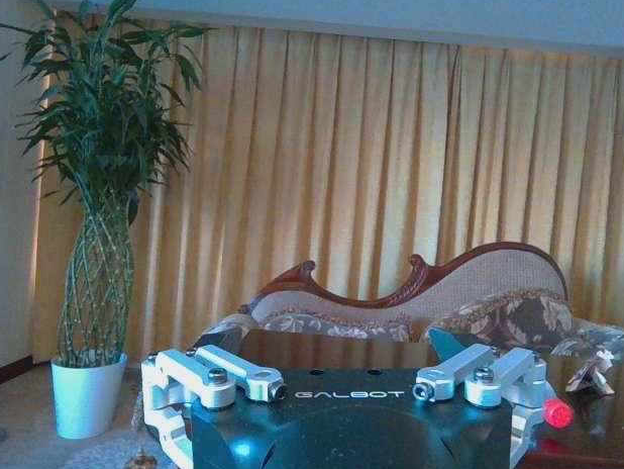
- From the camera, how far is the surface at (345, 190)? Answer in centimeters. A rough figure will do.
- 263 cm.
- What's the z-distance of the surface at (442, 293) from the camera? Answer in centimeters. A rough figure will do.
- 204 cm or so.
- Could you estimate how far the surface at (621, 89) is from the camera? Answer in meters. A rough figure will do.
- Its depth is about 2.64 m.
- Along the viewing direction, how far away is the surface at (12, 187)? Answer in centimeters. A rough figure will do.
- The depth is 240 cm.
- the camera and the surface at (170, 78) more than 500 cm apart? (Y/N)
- N.
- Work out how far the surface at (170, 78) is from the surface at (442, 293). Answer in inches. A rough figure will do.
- Just about 86 in.
